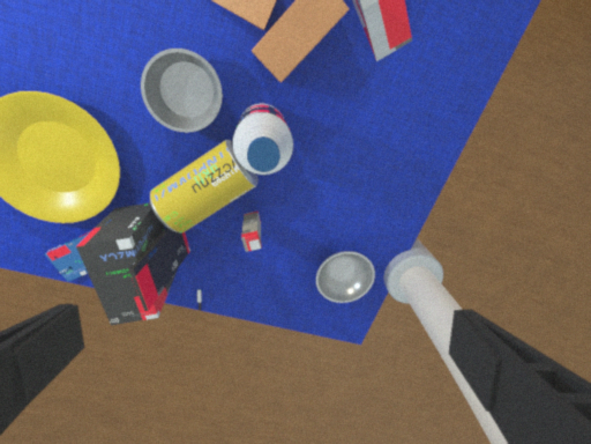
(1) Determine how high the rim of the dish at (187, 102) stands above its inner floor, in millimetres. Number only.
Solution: 31
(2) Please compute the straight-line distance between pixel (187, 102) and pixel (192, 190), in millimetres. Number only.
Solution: 111
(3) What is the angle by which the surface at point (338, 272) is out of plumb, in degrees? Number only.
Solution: 90
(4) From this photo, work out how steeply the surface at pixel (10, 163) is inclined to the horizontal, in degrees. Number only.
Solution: 27
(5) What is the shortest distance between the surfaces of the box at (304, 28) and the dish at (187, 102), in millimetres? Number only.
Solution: 46
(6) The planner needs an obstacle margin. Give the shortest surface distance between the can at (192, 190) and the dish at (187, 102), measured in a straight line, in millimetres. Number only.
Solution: 26
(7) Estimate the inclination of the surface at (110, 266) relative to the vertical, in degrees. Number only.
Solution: 90
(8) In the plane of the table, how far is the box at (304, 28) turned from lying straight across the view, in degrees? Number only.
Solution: 44
